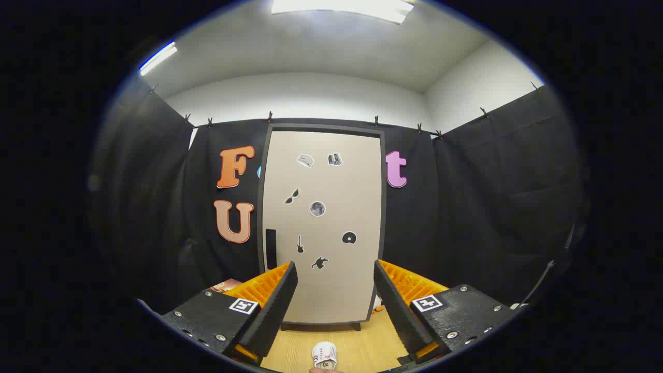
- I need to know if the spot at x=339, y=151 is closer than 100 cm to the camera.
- yes
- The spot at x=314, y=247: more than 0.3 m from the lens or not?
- yes
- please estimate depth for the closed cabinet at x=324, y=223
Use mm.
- The camera is 441 mm from the closed cabinet at x=324, y=223.
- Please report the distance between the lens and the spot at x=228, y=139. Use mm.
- 940 mm or so.
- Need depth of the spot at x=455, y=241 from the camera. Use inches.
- 35.5 in, roughly.
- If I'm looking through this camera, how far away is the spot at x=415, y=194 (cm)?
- About 107.2 cm.
